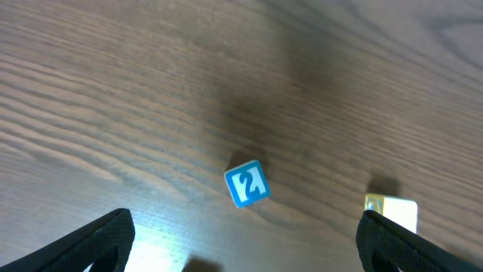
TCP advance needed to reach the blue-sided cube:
0.091 meters
